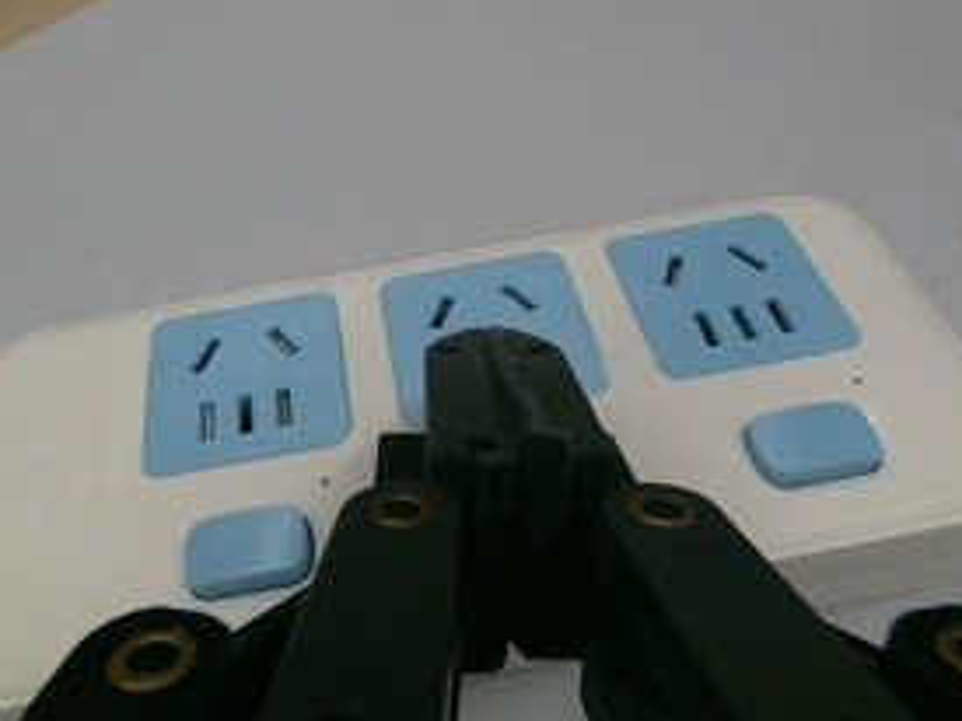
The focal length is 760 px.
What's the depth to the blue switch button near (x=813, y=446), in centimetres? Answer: It's roughly 11.1 cm from the lens.
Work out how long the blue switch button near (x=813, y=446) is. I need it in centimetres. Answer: Estimated 1.9 cm.
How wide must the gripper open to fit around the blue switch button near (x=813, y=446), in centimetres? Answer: My estimate is 1.1 cm.
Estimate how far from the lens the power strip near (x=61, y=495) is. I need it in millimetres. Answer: The power strip near (x=61, y=495) sits about 120 mm away.
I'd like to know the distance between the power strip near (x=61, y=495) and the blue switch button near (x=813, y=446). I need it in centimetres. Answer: Close to 11.6 cm.
